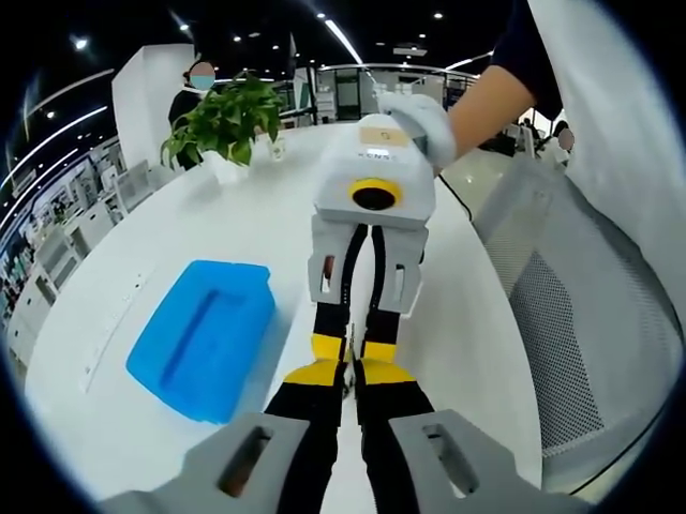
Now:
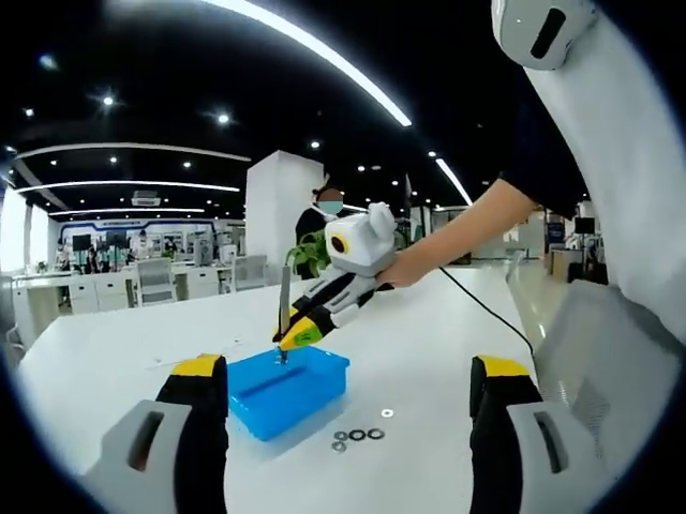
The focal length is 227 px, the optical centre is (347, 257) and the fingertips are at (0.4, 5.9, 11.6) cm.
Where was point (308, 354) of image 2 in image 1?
[212, 272]
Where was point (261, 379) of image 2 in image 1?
[178, 335]
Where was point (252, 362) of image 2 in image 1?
[163, 313]
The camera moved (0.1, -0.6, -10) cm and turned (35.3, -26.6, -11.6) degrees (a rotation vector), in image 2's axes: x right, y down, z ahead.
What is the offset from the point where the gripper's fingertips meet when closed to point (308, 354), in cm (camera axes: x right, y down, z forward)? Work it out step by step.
Match in image 1: (212, 272)
Lens distortion: too large to triangulate
Estimated depth ≈ 34.5 cm
Right of the camera ≈ -6.5 cm
Down from the camera ≈ 16.1 cm
From the fingertips = (right, down, depth) - fingertips = (-6.5, 16.1, 34.5) - (0.4, 5.9, 11.6) = (-6.9, 10.2, 22.9) cm
Would the fingertips close on that exact spot? no
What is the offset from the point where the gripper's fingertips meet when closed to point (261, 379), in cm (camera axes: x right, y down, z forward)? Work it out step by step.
Match in image 1: (178, 335)
Lens distortion: too large to triangulate
Estimated depth ≈ 29.7 cm
Right of the camera ≈ -13.4 cm
Down from the camera ≈ 19.0 cm
From the fingertips = (right, down, depth) - fingertips = (-13.4, 19.0, 29.7) - (0.4, 5.9, 11.6) = (-13.8, 13.1, 18.1) cm
Would the fingertips close on that exact spot? no
